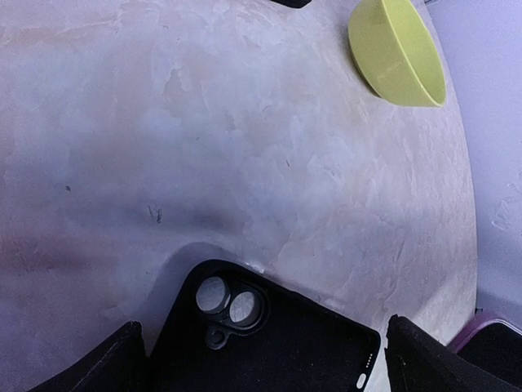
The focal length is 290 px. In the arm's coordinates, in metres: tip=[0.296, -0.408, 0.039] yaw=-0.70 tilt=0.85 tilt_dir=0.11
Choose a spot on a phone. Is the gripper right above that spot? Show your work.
Phone: pixel (240, 332)
Going straight down, the gripper lands at: (223, 320)
Gap right in the image ≈ 0.009 m
Gap up in the image ≈ -0.008 m
Image right, in the arm's axes = (cos(yaw), sin(yaw)) = (cos(-0.70), sin(-0.70)) = (0.765, -0.644)
Image up, in the arm's axes = (-sin(yaw), cos(yaw)) = (0.644, 0.765)
Move = gap right × image right + gap up × image up = 0.009 × (0.765, -0.644) + (-0.008) × (0.644, 0.765) = (0.002, -0.012) m
Target = tip + move = (0.296, -0.408) + (0.002, -0.012) = (0.298, -0.420) m
Length of the move = √(0.002² + (-0.012)²) = 0.012 m
Lined up (within 0.02 m)? 0.012 < 0.02, so yes
